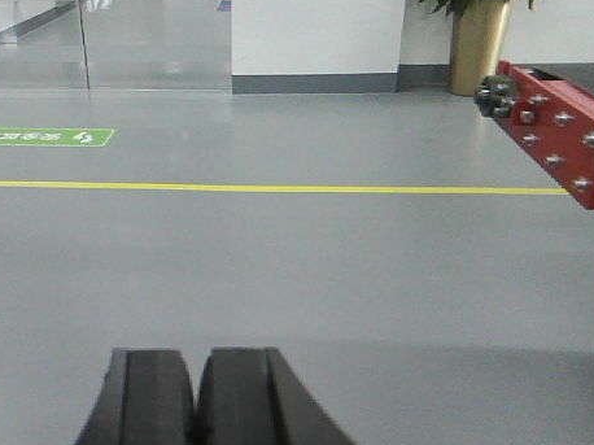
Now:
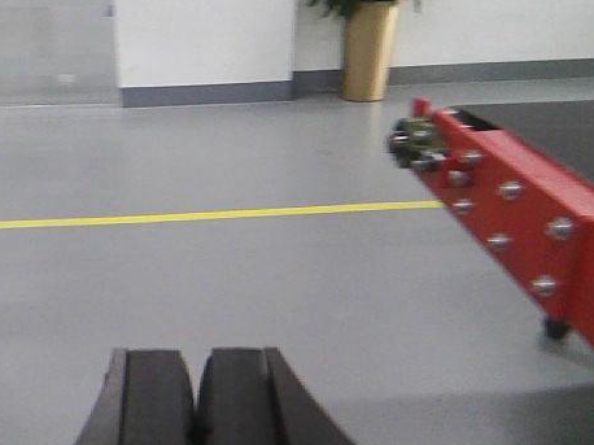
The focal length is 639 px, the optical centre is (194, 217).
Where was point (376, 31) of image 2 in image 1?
[487, 28]
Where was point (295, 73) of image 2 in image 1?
[401, 66]
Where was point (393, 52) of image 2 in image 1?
[504, 48]
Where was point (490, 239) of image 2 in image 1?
[547, 159]
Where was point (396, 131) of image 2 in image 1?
[481, 86]
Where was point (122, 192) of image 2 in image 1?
[228, 166]
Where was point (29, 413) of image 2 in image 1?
[144, 330]
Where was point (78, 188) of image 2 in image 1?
[189, 161]
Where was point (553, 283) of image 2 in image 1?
[580, 183]
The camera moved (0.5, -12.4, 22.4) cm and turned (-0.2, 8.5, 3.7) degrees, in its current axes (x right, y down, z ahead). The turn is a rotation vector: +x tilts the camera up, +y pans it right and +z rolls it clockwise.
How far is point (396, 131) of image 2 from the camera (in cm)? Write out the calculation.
Same point in image 1: (481, 86)
Lens distortion: small
With the camera's turn undone = (481, 86) rotated by (0.2, -8.5, -3.7) degrees = (365, 76)
Parallax in y = 76 - 131 = -55 px
Pixels from centre = 76 - 217 = -141 px
Depth = (focal length × move down - pixels from centre × move ahead) / parallax = (639 × (-12.4) - (-141) × 22.4) / (-55) = (-7923.6 - (-3158.4)) / (-55) = -4765.2 / (-55) = 86.6 cm
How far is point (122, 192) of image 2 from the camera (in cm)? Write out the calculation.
Same point in image 1: (228, 166)
Lens distortion: small
With the camera's turn undone = (228, 166) rotated by (0.2, -8.5, -3.7) degrees = (130, 165)
Parallax in y = 165 - 192 = -27 px
Pixels from centre = 165 - 217 = -52 px
Depth = (focal length × move down - pixels from centre × move ahead) / parallax = (639 × (-12.4) - (-52) × 22.4) / (-27) = (-7923.6 - (-1164.8)) / (-27) = -6758.8 / (-27) = 250.3 cm
